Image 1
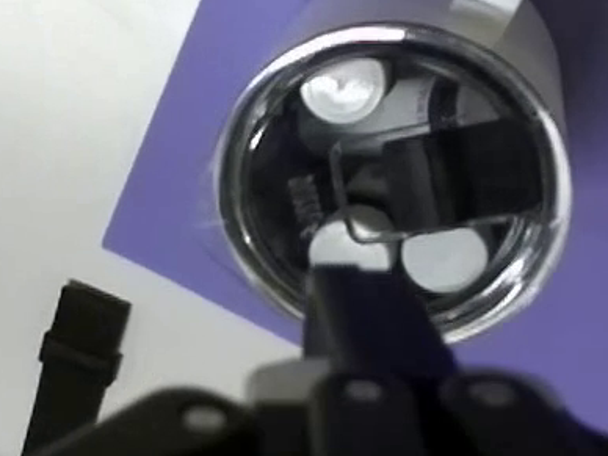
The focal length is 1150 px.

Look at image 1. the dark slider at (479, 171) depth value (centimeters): 28.5
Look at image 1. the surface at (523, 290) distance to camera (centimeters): 28.9
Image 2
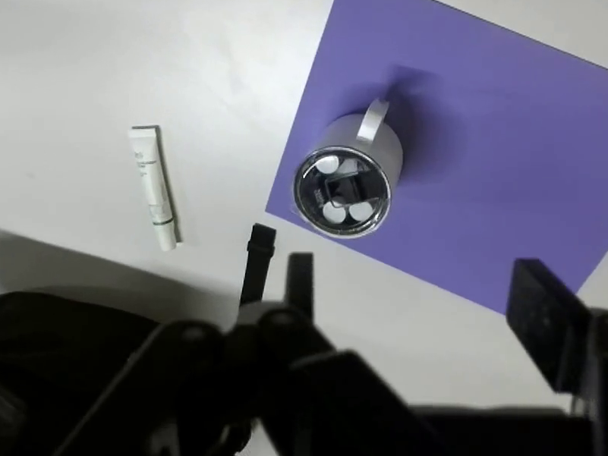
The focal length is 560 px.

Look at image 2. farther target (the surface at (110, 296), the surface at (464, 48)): surface at (110, 296)
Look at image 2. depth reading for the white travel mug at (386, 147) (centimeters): 48.7
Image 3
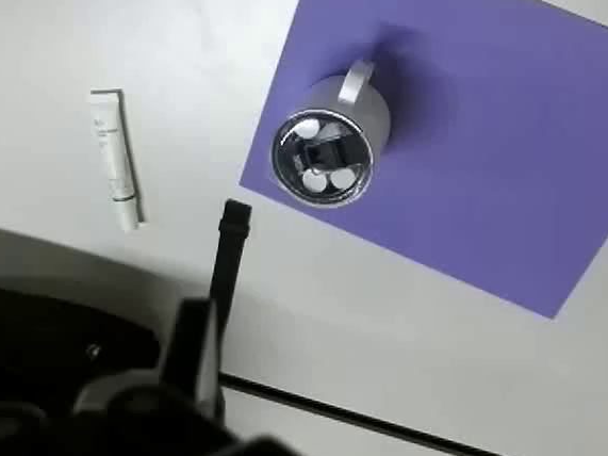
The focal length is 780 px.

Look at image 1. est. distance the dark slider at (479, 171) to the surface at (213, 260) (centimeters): 14.8
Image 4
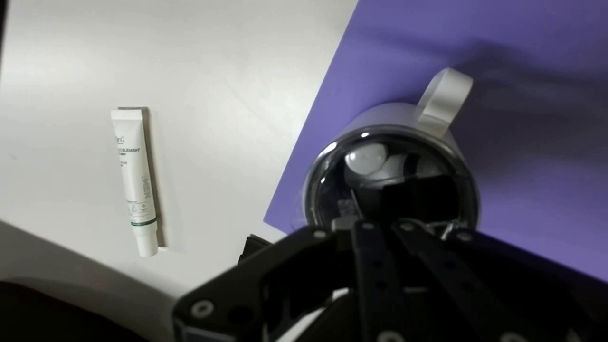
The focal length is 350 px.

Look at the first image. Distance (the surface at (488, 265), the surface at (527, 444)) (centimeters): 17.3
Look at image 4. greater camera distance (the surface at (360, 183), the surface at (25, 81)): surface at (25, 81)
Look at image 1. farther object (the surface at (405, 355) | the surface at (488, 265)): surface at (488, 265)
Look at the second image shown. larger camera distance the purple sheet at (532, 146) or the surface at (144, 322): surface at (144, 322)
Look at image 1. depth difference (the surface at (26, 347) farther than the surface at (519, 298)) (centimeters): 15.3
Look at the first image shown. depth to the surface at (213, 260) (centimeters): 41.0
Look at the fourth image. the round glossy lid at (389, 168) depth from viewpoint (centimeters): 18.0
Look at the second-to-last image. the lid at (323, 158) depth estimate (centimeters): 63.4
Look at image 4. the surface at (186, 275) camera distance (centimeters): 36.5
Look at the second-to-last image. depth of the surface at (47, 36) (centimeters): 74.7
